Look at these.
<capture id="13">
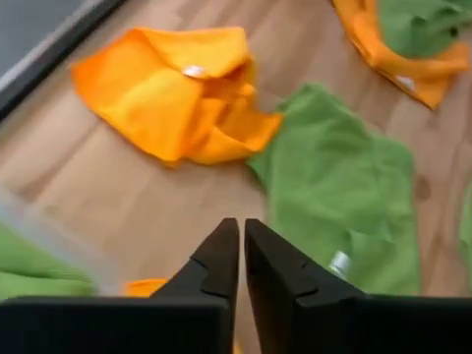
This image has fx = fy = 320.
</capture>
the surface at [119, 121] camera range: 0.360 m
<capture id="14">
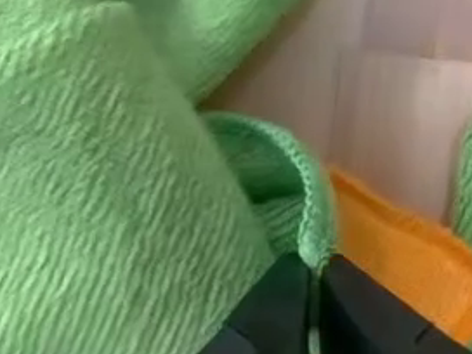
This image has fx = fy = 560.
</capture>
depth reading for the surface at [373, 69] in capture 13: 0.471 m
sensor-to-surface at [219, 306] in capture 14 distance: 0.112 m
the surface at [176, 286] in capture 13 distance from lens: 0.061 m
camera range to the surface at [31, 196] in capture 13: 0.324 m
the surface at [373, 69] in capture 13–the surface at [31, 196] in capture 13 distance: 0.473 m
